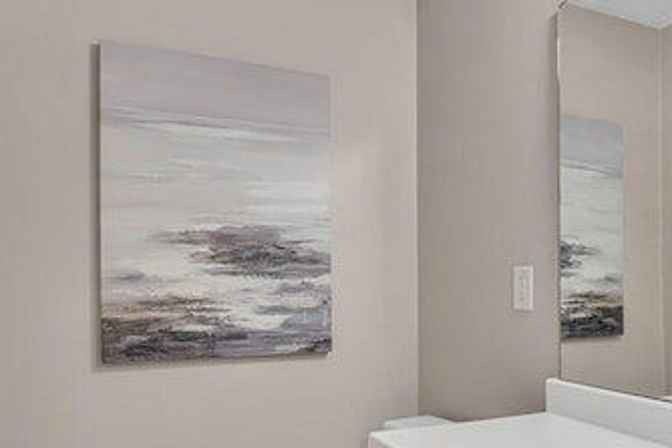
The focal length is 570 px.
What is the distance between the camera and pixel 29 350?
1.78 meters

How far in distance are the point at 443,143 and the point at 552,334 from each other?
885 millimetres

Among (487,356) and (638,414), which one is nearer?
(638,414)

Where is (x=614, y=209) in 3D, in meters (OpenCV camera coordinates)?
(0.71, -0.03, 1.41)

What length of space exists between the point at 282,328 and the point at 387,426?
1.86 ft

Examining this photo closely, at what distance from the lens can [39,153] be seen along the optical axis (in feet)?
6.11

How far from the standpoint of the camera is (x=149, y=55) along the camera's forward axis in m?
1.99

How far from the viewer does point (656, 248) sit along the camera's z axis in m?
1.28

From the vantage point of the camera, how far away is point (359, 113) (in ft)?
7.50

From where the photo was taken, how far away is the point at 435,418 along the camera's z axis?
2092mm

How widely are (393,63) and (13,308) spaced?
162 cm

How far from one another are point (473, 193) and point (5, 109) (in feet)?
4.88

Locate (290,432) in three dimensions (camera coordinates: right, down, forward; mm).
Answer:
(-162, 776, 2036)

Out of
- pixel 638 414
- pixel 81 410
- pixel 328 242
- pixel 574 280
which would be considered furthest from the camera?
pixel 328 242

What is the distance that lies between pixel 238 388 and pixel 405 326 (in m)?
0.71

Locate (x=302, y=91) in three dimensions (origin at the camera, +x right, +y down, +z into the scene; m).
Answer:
(-0.11, -0.47, 2.17)

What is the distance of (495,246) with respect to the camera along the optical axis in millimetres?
1841

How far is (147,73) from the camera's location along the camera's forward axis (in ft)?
6.51

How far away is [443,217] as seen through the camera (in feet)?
7.03

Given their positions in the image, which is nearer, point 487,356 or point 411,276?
point 487,356

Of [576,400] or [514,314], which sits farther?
[514,314]

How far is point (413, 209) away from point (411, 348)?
1.85ft

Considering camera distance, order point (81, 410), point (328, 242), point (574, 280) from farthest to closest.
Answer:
point (328, 242)
point (81, 410)
point (574, 280)
